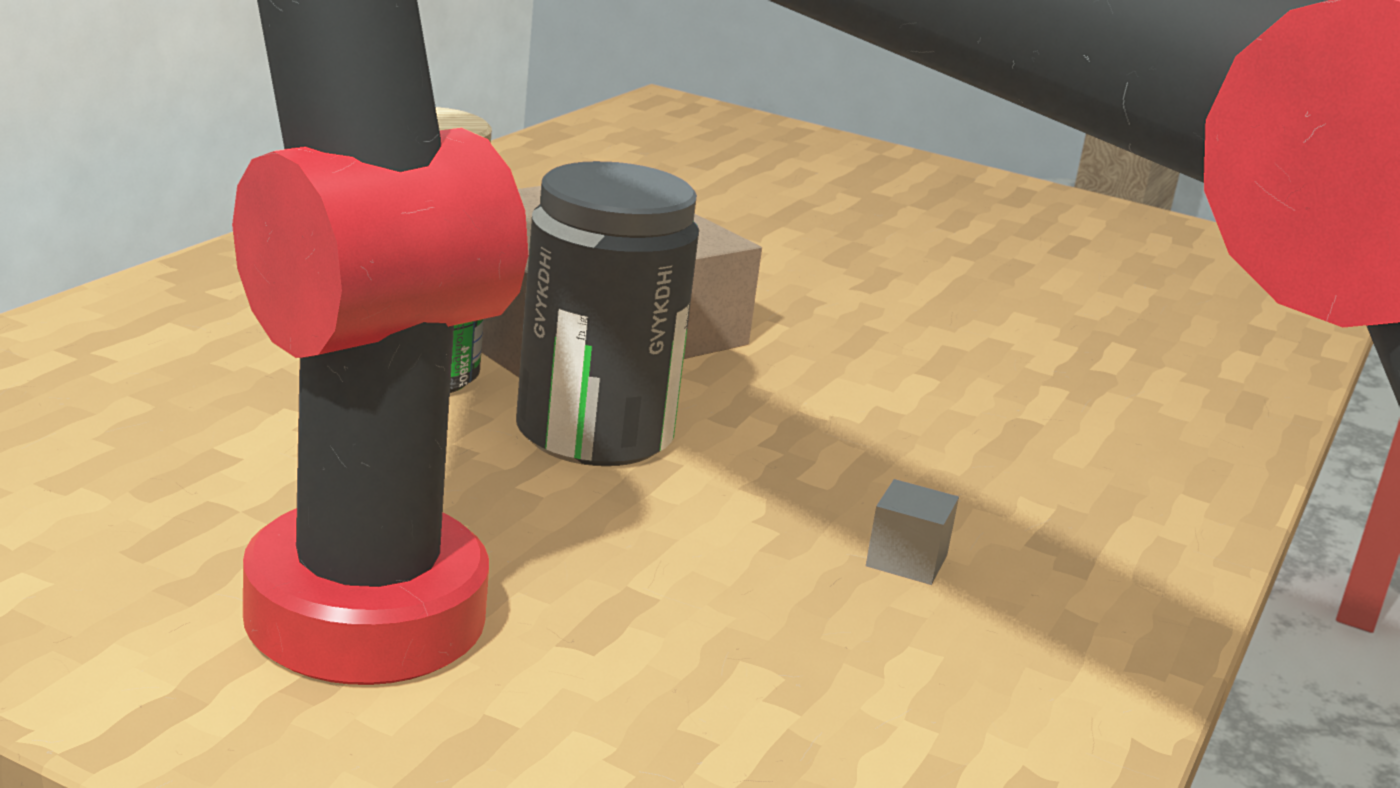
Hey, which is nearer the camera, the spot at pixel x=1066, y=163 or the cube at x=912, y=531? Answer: cube at x=912, y=531
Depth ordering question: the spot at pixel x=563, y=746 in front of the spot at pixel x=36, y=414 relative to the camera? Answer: Yes
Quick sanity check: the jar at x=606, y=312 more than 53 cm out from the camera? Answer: Yes
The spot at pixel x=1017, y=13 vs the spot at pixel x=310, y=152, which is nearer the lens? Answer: spot at pixel x=1017, y=13
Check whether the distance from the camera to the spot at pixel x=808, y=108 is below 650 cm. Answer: Yes
